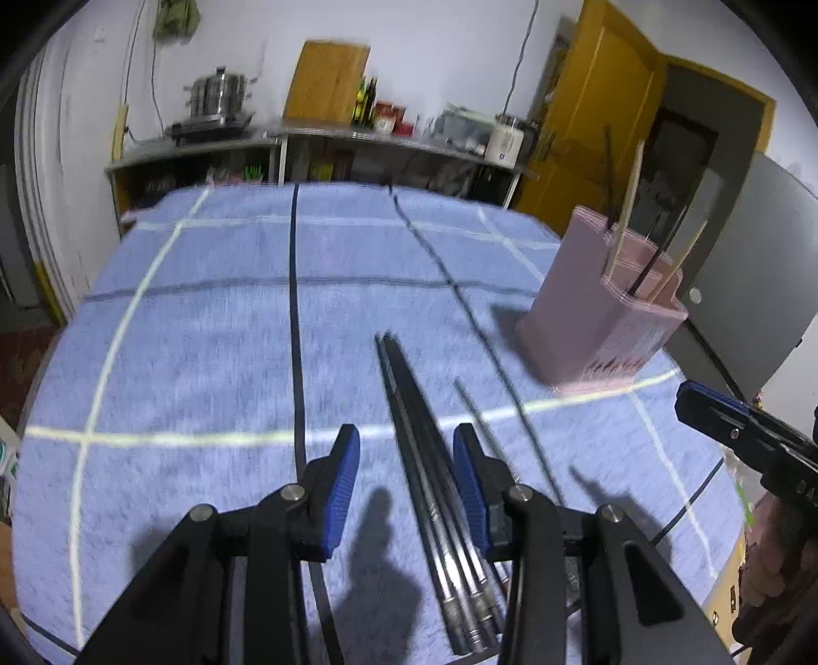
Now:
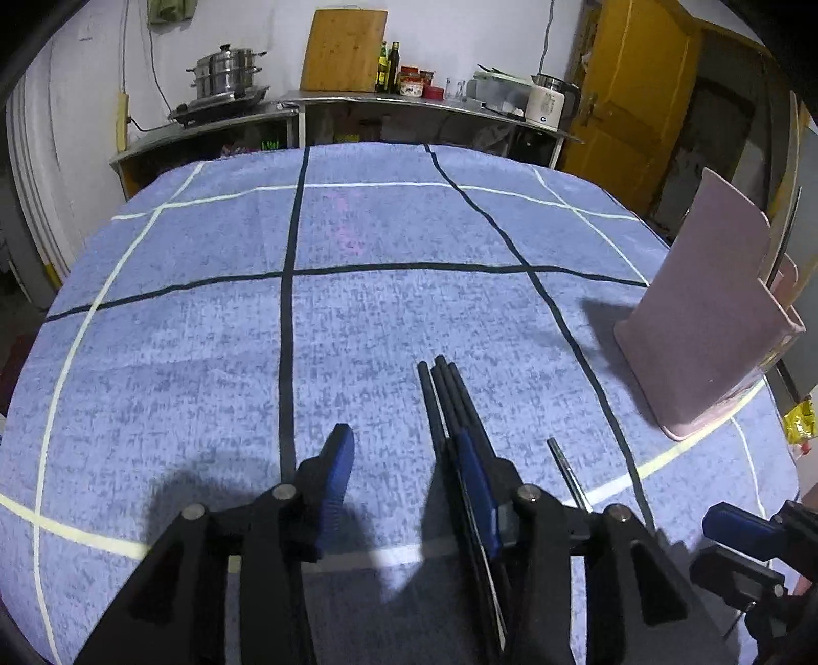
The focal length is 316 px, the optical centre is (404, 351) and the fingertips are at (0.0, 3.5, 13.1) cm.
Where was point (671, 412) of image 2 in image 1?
[554, 374]
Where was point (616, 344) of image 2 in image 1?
[515, 333]
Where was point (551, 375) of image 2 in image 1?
[460, 348]
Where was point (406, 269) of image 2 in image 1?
[369, 283]
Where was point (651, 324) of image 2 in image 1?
[540, 319]
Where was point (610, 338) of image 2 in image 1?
[510, 329]
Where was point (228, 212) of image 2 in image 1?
[239, 233]
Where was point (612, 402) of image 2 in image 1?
[505, 366]
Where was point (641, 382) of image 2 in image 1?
[534, 356]
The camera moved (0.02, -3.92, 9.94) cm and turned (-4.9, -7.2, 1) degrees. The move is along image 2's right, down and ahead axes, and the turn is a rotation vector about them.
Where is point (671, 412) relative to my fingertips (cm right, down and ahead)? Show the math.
Same point in image 1: (554, 374)
Lens distortion: too large to triangulate
Depth by eye ≈ 14.0 cm
Right of the camera ≈ 16.6 cm
Down from the camera ≈ 3.8 cm
Offset = (right, down, depth) - fingertips = (16.6, 3.8, 14.0) - (0.0, 3.5, 13.1) = (16.6, 0.3, 0.9) cm
Between the fingers? no
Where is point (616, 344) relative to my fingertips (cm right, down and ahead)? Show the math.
Same point in image 1: (515, 333)
Lens distortion: too large to triangulate
Depth by eye ≈ 18.1 cm
Right of the camera ≈ 14.6 cm
Down from the camera ≈ -0.5 cm
Offset = (right, down, depth) - fingertips = (14.6, -0.5, 18.1) - (0.0, 3.5, 13.1) = (14.6, -4.0, 5.0) cm
Between the fingers? no
